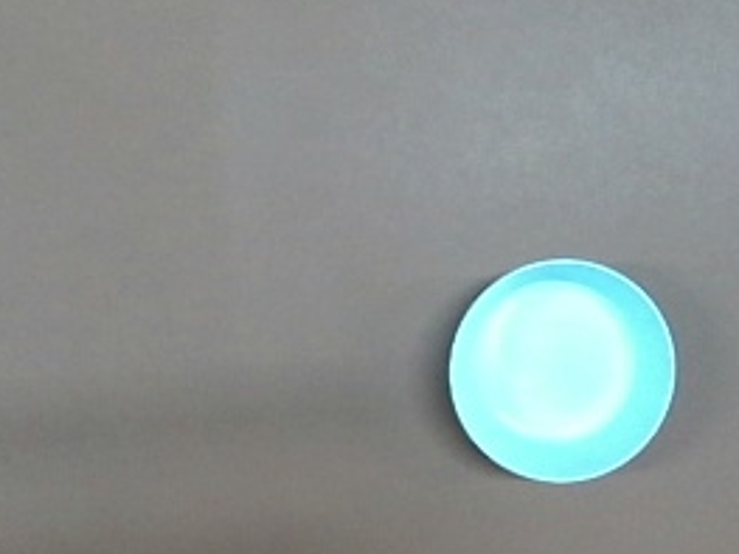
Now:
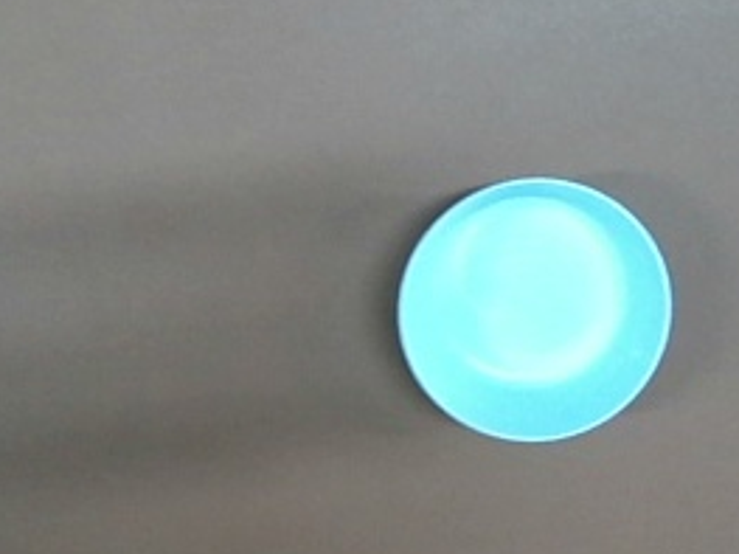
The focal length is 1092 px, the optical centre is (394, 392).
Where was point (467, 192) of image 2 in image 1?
[507, 271]
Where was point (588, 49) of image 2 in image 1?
[608, 162]
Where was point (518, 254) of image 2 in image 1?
[546, 328]
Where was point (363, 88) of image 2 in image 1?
[424, 186]
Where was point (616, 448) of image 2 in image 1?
[625, 499]
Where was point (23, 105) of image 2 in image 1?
[140, 188]
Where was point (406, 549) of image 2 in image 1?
out of view
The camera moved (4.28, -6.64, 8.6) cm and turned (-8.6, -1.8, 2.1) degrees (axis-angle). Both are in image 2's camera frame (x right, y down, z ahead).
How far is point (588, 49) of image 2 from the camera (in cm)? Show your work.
Match in image 1: (608, 162)
Lens distortion: small
With the camera's turn undone = (608, 162) rotated by (8.6, 1.8, -2.1) degrees = (642, -27)
Shift in y = -27 − 49 = -76 px
Pixels from centre = -27 − 392 = -419 px
Depth = (focal length × move down − pixels from centre × move ahead) / shift = (1092 × (-6.64) − (-419) × 8.6) / (-76) = (-7250.88 − (-3603.4)) / (-76) = -3647.48 / (-76) = 48.0 cm
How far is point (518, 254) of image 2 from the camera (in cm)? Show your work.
Match in image 1: (546, 328)
Lens distortion: small
With the camera's turn undone = (546, 328) rotated by (8.6, 1.8, -2.1) degrees = (579, 154)
Shift in y = 154 − 254 = -100 px
Pixels from centre = 154 − 392 = -238 px
Depth = (focal length × move down − pixels from centre × move ahead) / shift = (1092 × (-6.64) − (-238) × 8.6) / (-100) = (-7250.88 − (-2046.8)) / (-100) = -5204.08 / (-100) = 52.0 cm
